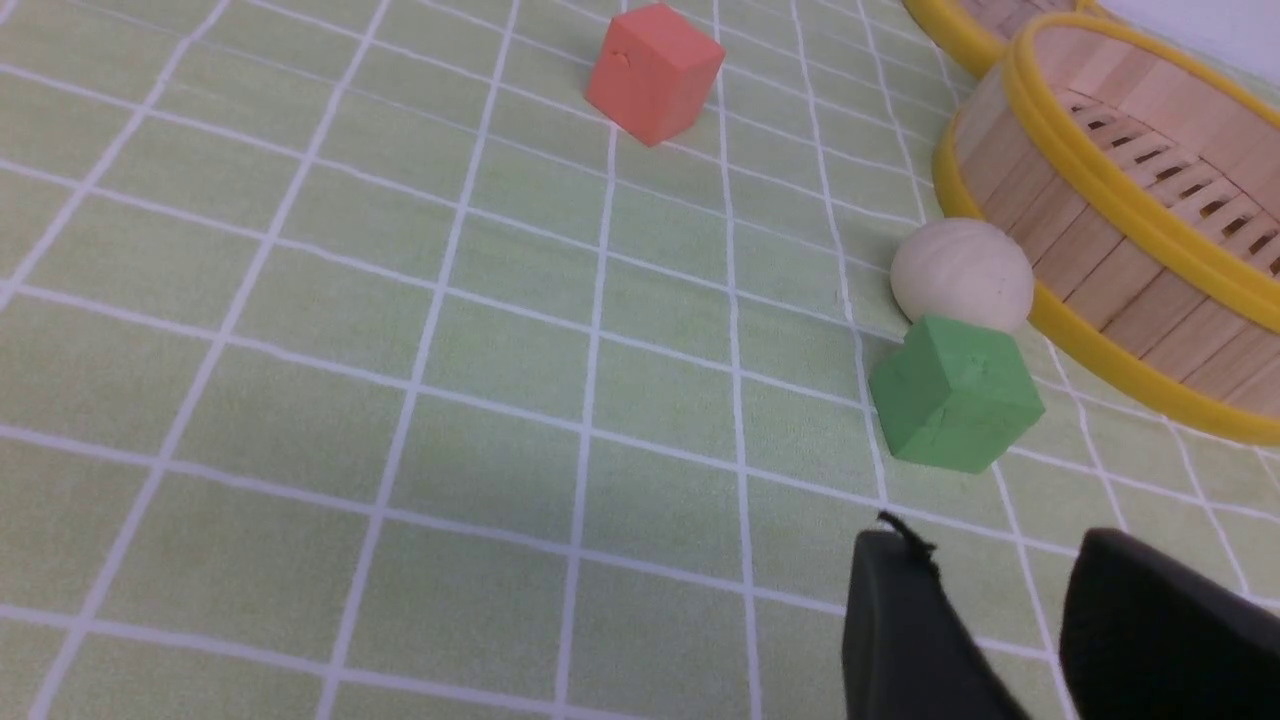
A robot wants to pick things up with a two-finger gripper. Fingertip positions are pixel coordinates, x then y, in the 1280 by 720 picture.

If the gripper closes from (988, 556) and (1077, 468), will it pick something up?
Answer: No

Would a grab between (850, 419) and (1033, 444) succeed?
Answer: Yes

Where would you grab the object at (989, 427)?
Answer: [[879, 332], [996, 498]]

